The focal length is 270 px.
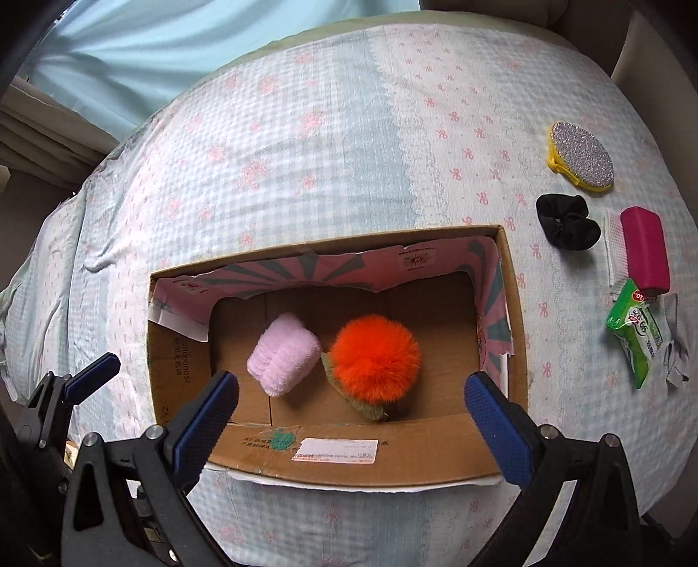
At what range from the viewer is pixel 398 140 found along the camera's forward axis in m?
0.279

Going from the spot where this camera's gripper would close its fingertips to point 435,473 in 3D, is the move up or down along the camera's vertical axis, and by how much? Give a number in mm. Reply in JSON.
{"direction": "down", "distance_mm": 79}

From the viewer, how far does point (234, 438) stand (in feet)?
0.717

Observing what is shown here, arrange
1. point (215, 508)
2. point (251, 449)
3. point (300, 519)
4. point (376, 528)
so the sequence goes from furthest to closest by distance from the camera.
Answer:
1. point (215, 508)
2. point (300, 519)
3. point (376, 528)
4. point (251, 449)

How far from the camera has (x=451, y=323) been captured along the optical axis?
0.780ft

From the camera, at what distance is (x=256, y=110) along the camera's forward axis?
34.6 centimetres

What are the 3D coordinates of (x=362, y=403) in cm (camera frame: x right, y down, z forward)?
(1.0, 8.6, 21.1)

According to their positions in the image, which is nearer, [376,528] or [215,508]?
[376,528]

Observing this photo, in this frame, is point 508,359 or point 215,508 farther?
point 215,508

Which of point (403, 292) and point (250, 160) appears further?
point (250, 160)

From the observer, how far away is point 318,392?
10.38 inches

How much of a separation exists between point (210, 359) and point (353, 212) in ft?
0.783

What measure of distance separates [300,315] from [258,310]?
0.052 metres

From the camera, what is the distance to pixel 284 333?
242mm

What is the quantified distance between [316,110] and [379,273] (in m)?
0.279

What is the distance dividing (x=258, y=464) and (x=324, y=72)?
1.729 ft

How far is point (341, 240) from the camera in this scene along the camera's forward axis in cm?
17.4

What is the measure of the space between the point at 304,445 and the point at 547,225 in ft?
1.043

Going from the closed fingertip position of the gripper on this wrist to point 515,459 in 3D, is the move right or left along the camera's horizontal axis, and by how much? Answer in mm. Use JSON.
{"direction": "right", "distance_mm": 53}

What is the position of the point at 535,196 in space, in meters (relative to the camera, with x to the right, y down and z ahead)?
(0.209, -0.116, 0.232)

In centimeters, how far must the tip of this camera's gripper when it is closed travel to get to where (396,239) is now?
9.2

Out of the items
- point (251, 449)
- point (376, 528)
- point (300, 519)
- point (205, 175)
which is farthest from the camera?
point (205, 175)

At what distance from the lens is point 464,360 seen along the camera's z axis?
0.754 feet

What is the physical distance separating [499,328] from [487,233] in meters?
0.067

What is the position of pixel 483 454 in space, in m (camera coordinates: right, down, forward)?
(0.095, 0.111, 0.151)

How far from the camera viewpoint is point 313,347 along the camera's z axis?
237 mm

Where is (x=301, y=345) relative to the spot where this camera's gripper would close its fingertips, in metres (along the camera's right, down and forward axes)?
(-0.044, 0.005, 0.106)
